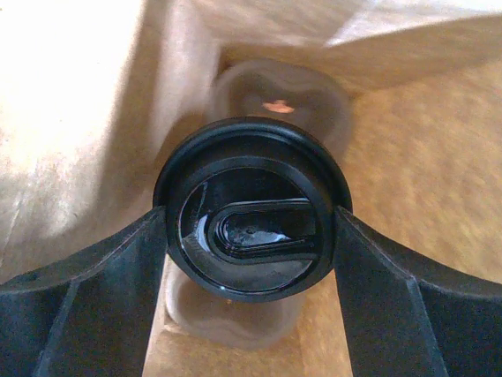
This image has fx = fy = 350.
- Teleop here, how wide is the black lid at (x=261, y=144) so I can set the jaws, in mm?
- 74 millimeters.
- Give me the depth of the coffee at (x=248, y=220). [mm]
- 138 millimeters.
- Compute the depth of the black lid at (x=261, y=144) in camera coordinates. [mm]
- 133 millimeters.
